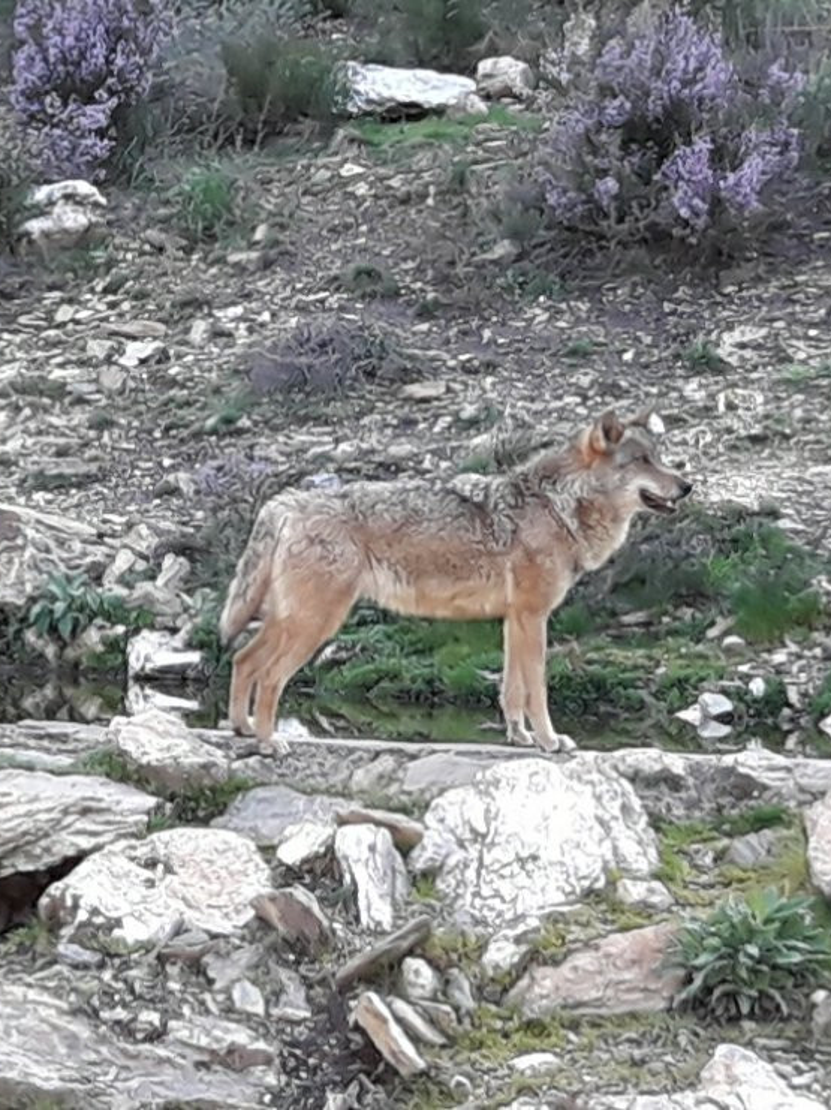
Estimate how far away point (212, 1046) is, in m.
5.789
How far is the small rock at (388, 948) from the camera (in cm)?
594.5
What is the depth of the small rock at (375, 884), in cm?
634.0
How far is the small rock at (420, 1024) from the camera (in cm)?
573.4
